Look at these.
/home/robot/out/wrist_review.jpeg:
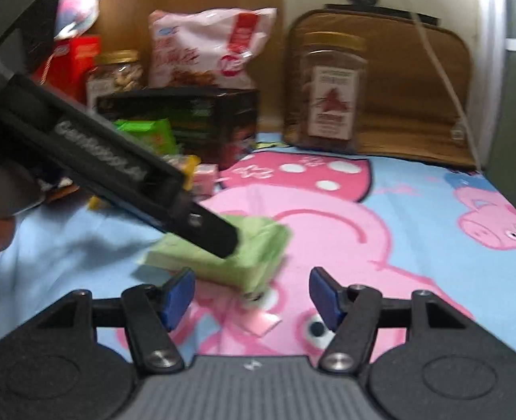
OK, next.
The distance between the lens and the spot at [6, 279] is sixteen centimetres.
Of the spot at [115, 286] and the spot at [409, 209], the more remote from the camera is the spot at [409, 209].
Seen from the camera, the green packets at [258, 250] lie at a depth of seventeen centimetres.
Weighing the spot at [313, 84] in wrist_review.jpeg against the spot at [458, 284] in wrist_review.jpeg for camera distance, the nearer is the spot at [458, 284] in wrist_review.jpeg.
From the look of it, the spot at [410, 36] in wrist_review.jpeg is forty-one centimetres from the camera.
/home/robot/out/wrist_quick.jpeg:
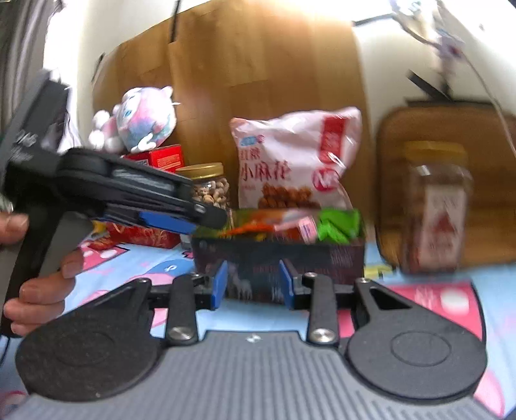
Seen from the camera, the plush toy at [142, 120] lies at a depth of forty-three centimetres.
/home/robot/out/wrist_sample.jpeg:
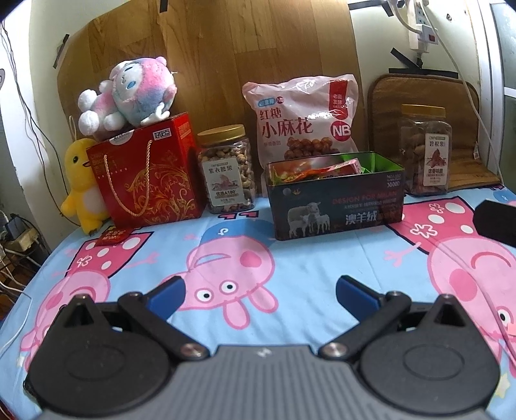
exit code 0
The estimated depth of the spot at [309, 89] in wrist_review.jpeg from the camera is thirty-six centimetres.
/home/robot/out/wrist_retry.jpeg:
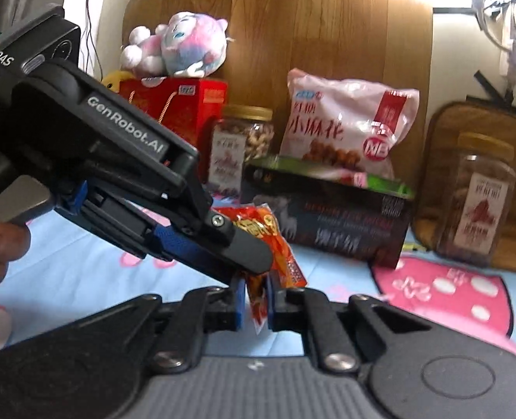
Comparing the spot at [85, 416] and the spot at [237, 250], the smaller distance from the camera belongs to the spot at [85, 416].
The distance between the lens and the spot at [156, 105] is forty-eight centimetres.
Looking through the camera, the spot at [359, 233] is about thirty centimetres away.
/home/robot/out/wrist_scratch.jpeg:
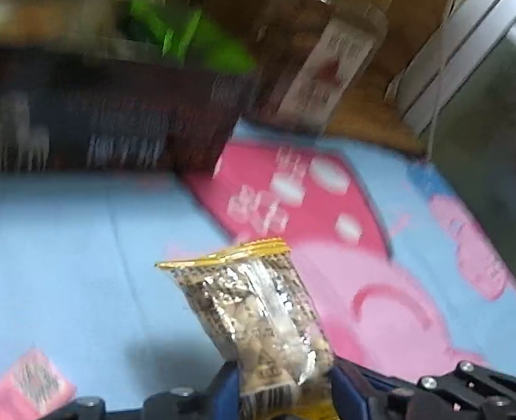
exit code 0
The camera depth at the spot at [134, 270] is twenty-one centimetres.
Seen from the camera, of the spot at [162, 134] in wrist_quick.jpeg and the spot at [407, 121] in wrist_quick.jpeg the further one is the spot at [162, 134] in wrist_quick.jpeg.
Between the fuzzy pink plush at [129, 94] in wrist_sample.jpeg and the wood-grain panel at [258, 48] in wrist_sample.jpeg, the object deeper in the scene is the wood-grain panel.
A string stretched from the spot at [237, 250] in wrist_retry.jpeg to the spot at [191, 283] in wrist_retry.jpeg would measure twelve centimetres.
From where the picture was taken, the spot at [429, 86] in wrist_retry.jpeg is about forty-one centimetres away.
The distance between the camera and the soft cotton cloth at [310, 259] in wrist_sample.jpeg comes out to thirty centimetres.
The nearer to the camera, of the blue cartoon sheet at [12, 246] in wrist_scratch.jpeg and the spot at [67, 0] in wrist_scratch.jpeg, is the blue cartoon sheet at [12, 246] in wrist_scratch.jpeg.
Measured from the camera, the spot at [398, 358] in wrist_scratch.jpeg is twenty-six centimetres away.
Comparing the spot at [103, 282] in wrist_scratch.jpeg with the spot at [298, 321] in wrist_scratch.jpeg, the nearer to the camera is the spot at [298, 321] in wrist_scratch.jpeg.
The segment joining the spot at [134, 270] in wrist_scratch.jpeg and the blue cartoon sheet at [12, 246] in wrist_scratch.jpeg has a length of seven centimetres.
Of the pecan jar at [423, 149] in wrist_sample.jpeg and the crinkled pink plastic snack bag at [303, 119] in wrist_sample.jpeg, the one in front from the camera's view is the pecan jar.
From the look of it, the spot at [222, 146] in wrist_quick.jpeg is fifty centimetres from the camera.
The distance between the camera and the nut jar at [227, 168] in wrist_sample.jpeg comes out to forty centimetres.
